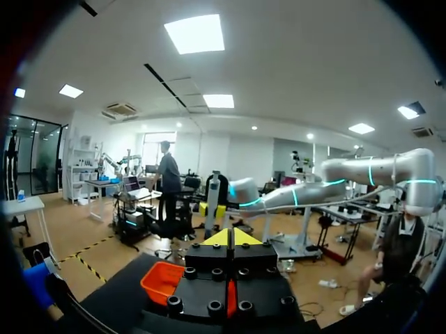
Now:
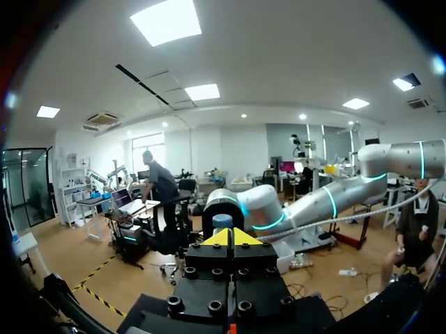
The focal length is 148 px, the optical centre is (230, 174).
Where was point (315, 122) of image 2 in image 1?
[321, 143]
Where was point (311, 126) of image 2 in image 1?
[317, 146]
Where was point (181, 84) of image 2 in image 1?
[200, 91]
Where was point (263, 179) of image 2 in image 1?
[264, 190]
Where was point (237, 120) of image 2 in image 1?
[247, 131]
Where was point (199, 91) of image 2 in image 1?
[216, 99]
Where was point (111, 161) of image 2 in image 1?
[124, 150]
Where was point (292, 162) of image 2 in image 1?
[294, 178]
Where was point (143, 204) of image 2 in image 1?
[150, 193]
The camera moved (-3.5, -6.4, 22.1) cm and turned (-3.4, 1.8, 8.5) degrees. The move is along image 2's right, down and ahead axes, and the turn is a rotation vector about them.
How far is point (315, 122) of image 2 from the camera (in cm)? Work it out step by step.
In image 1: (321, 143)
Lens distortion: too large to triangulate
Depth ~ 451.6 cm
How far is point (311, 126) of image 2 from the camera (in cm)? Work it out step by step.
In image 1: (317, 146)
Lens distortion: too large to triangulate
Depth ~ 492.6 cm
